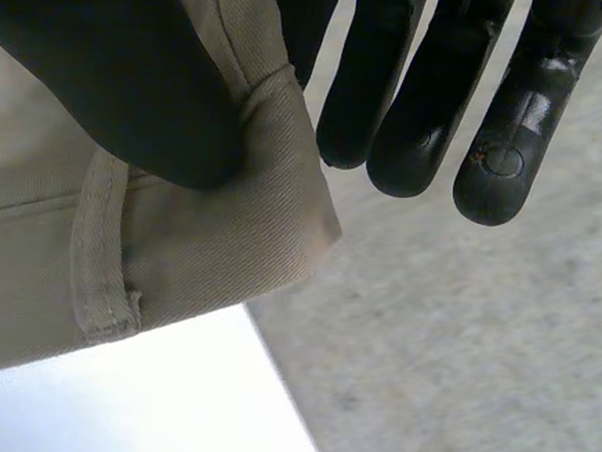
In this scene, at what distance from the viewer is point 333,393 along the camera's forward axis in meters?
0.736

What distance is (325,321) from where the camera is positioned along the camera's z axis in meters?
0.748

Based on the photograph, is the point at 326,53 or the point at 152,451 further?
the point at 326,53

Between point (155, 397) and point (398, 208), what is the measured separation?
371 mm

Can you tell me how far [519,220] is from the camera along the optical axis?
0.646 metres

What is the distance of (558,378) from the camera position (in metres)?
0.617

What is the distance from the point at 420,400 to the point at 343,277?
18.5cm

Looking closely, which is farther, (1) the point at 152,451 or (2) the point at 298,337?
(2) the point at 298,337

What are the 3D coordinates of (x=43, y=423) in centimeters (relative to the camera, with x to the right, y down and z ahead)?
(-20.4, 15.6, 44.1)

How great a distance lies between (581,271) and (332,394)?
35.2 cm

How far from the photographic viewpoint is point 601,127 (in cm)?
61.3

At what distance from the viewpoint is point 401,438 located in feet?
2.271

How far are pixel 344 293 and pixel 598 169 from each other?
349 mm

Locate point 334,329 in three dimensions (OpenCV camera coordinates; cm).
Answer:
(4.6, 14.0, 74.1)

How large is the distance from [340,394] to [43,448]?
39.5 centimetres

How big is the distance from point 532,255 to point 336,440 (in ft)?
1.151

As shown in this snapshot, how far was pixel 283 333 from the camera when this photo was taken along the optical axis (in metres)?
0.773

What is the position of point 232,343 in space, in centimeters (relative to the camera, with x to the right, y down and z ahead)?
(-8.9, 15.3, 72.0)

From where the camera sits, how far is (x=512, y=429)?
635 mm

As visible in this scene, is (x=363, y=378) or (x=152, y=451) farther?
(x=363, y=378)

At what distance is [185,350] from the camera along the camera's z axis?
2.077 ft
